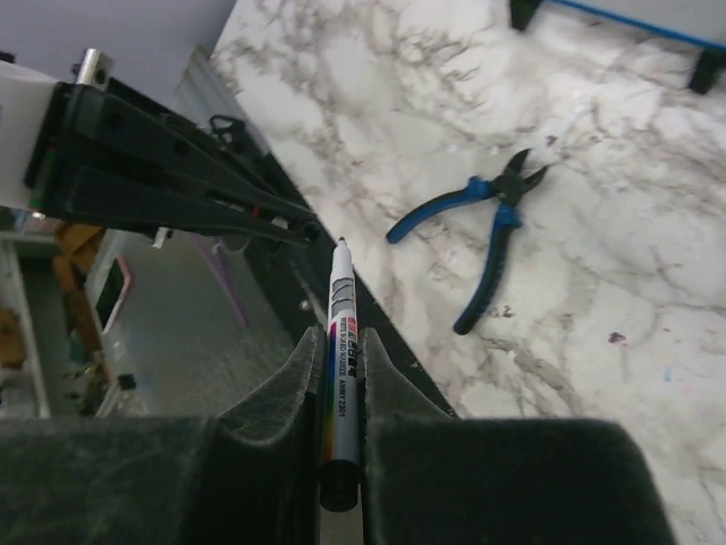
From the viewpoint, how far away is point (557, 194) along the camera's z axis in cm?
33.3

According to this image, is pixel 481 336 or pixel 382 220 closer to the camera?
pixel 481 336

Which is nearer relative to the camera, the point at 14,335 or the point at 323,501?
the point at 323,501

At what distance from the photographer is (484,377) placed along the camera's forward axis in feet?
1.20

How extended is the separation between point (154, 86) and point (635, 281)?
73.7 centimetres

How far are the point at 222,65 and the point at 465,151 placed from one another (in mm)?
444

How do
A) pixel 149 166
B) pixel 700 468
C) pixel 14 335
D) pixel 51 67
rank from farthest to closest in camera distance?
pixel 14 335, pixel 51 67, pixel 700 468, pixel 149 166

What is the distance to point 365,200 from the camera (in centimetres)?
45.6

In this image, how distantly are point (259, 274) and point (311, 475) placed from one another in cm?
49.7

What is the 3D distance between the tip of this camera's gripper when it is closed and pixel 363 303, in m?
0.30

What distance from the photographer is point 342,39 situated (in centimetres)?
48.7

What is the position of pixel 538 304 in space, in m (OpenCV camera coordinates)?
(0.131, 0.022, 0.339)

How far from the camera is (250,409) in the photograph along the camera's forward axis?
0.08m

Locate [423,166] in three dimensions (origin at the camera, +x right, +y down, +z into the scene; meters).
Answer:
(0.053, -0.101, 0.411)

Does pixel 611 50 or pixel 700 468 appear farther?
pixel 611 50

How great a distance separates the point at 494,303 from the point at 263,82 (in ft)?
1.39

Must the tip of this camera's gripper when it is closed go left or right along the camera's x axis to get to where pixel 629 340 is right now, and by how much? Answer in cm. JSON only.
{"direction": "right", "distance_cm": 18.3}

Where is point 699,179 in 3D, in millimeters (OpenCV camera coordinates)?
(209, -60, 276)

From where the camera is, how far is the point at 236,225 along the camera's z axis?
238 mm

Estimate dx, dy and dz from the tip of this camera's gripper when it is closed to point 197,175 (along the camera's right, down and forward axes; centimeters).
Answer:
(-7.9, -7.0, 7.5)

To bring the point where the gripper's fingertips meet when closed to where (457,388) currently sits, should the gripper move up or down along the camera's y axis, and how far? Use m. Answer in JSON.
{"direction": "down", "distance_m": 0.077}

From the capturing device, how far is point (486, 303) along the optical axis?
1.166 feet

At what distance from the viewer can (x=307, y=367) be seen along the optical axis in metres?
0.10

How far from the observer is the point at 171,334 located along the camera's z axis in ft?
2.32

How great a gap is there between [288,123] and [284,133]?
0.01 meters

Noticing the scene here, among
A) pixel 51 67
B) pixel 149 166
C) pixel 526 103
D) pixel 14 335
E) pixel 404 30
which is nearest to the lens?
pixel 149 166

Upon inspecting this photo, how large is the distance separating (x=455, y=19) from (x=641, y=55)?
0.16 meters
